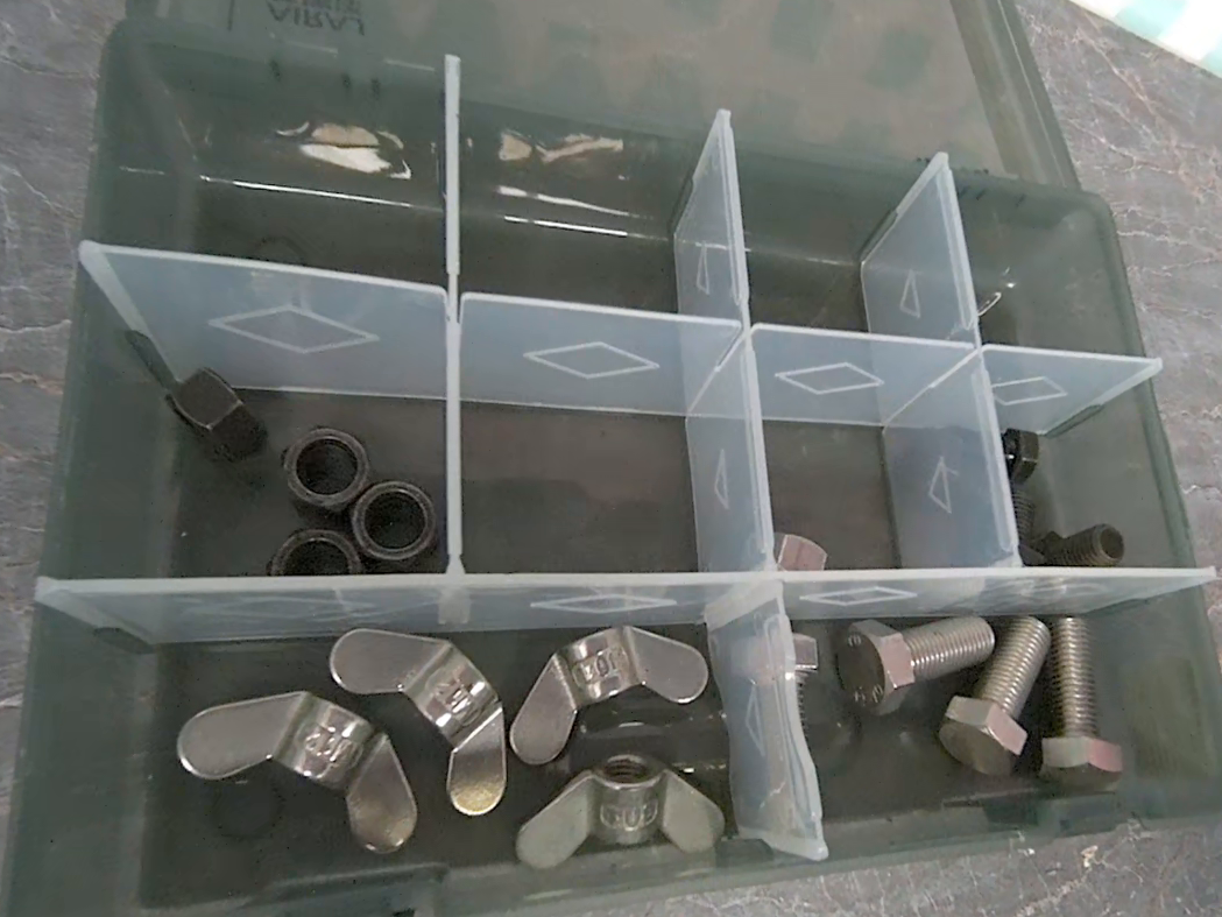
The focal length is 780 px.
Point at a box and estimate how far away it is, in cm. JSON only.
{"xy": [607, 893], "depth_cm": 16.8}
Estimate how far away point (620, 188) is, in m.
0.245
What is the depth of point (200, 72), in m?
0.194
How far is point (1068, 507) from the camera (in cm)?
28.7
